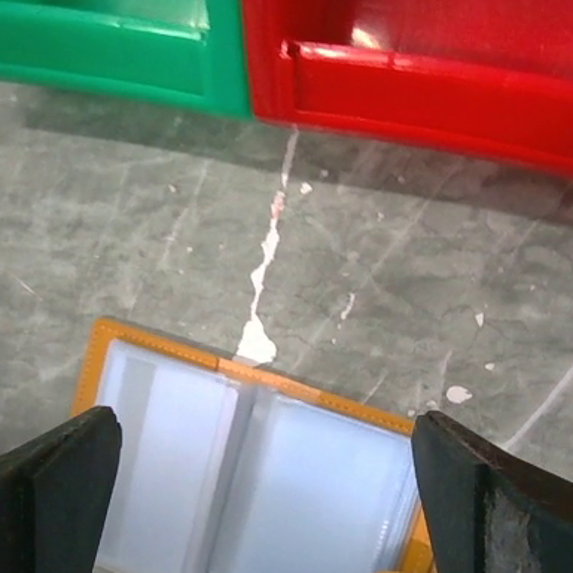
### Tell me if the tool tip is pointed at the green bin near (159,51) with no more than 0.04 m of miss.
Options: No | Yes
No

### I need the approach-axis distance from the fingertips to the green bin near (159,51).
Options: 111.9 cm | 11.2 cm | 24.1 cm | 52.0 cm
11.2 cm

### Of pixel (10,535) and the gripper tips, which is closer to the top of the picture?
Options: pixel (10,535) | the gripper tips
the gripper tips

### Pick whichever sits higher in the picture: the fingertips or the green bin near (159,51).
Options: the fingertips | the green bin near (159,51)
the green bin near (159,51)

